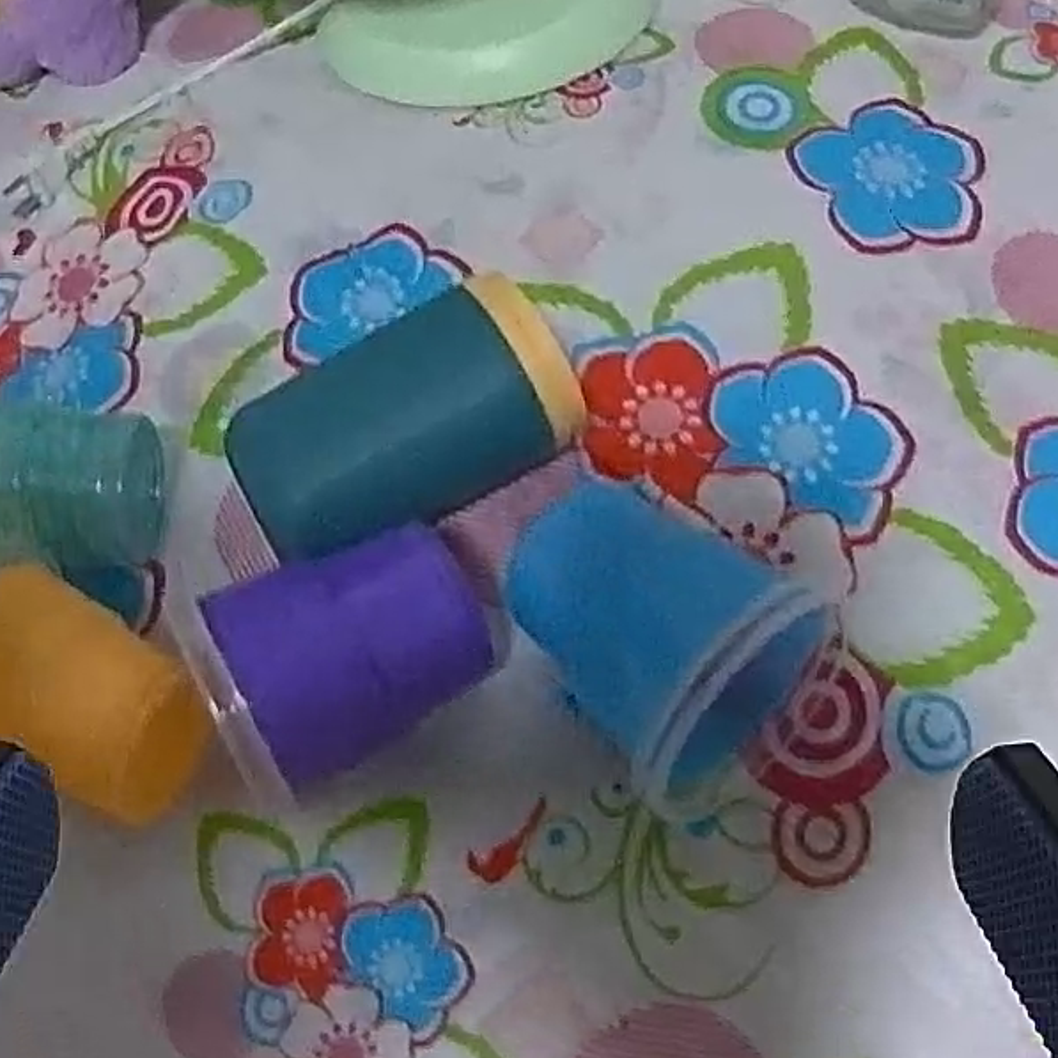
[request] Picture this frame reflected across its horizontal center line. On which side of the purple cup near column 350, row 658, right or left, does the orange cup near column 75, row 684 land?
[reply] left
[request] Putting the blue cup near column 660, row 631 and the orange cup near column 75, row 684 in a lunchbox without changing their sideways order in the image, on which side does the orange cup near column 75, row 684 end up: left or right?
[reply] left
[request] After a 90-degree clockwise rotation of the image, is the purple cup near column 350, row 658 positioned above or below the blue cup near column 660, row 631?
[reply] above
